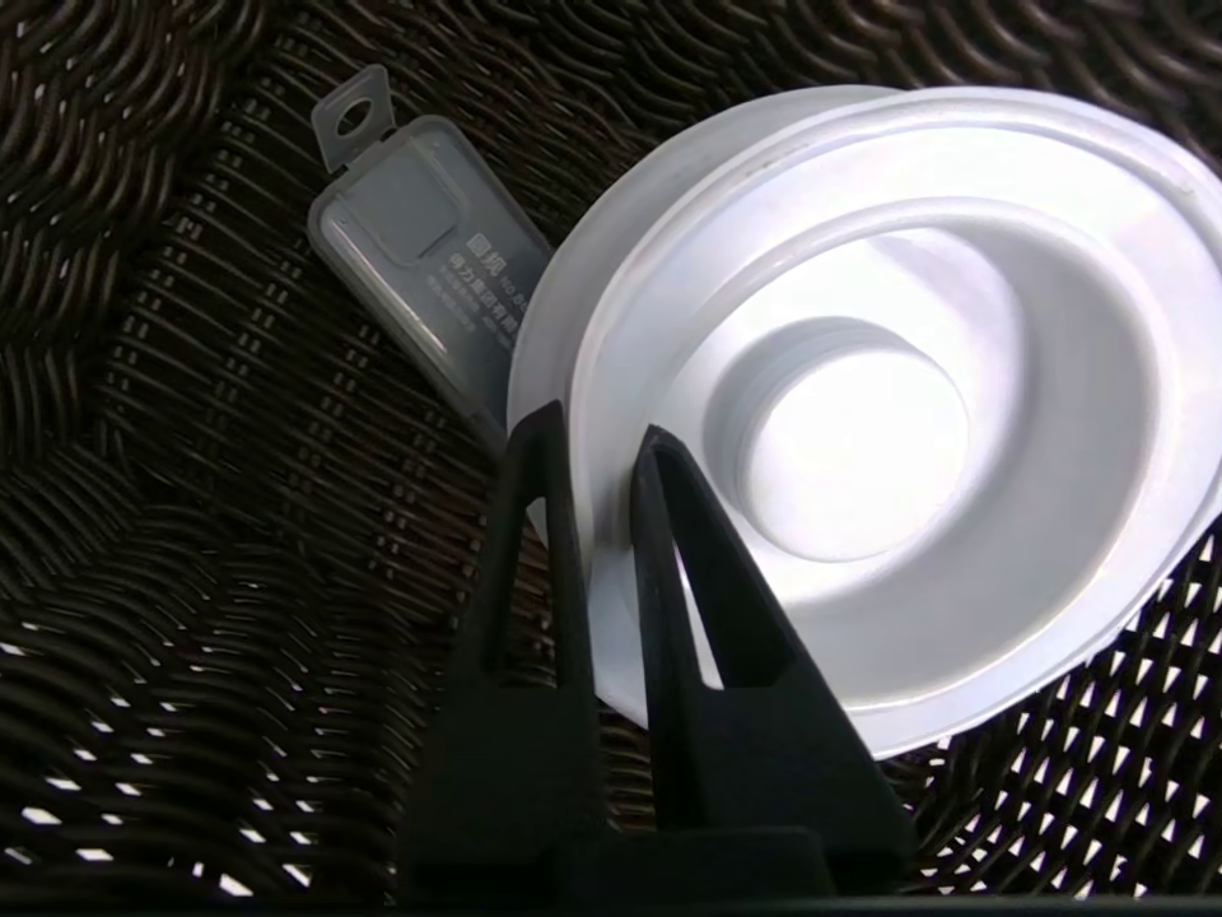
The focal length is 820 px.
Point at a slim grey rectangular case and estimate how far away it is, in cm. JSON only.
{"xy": [437, 243], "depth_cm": 15.9}
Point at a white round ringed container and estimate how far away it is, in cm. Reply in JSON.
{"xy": [922, 409], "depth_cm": 16.2}
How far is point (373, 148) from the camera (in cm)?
15.6
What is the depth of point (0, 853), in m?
0.09
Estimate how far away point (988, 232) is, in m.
0.15
